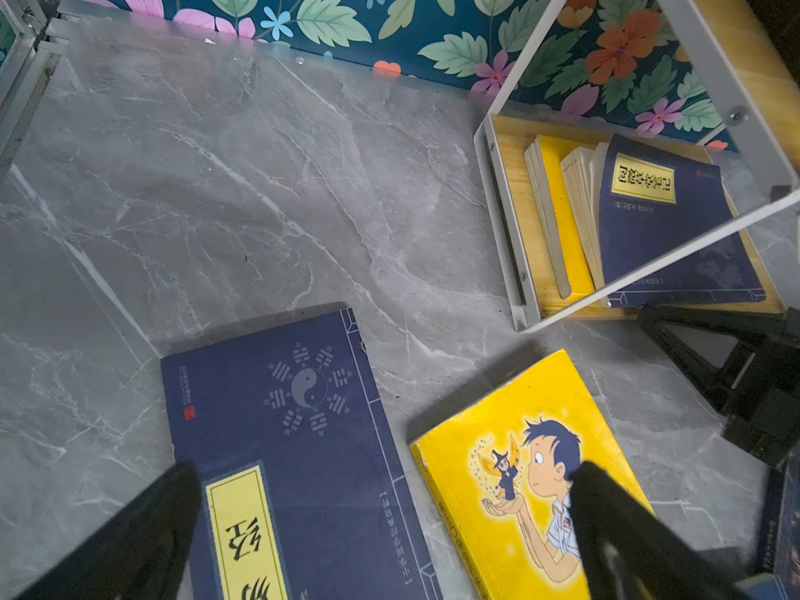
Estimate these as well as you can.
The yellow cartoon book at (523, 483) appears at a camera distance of 27.0 cm.
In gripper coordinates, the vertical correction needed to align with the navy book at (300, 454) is 11.9 cm down.
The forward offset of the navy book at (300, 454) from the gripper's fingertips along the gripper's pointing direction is 10.5 cm.
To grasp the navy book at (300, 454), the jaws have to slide left.
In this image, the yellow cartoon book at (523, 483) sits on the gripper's right.
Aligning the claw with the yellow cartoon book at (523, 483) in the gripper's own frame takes 10.0 cm to the right and 16.1 cm down.
